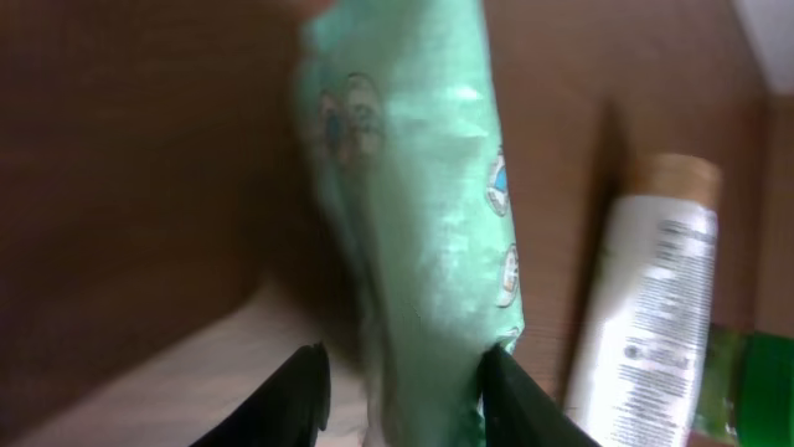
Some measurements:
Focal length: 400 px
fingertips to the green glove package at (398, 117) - 58 mm
